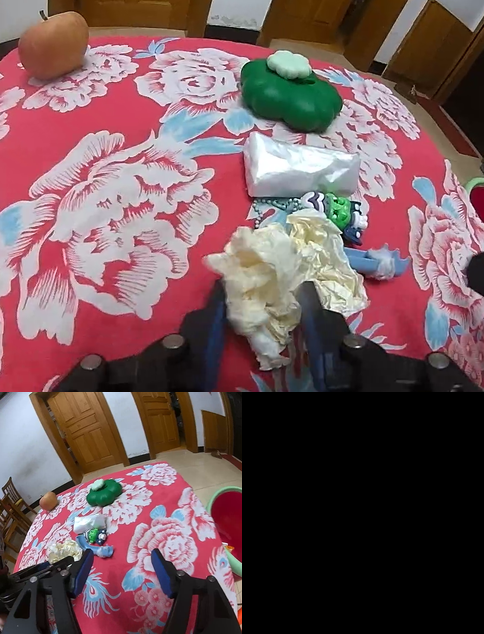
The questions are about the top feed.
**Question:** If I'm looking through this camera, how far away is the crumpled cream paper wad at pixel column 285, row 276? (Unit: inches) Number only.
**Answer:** 4.3

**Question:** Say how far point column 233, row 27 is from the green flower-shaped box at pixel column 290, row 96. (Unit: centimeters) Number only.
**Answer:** 165.7

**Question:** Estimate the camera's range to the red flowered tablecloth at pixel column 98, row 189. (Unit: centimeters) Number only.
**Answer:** 14.7

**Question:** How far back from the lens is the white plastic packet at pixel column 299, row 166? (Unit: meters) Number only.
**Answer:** 0.158

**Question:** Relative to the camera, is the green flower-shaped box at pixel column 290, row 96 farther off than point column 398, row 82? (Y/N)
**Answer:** N.

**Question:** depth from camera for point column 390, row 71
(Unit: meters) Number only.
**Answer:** 2.014

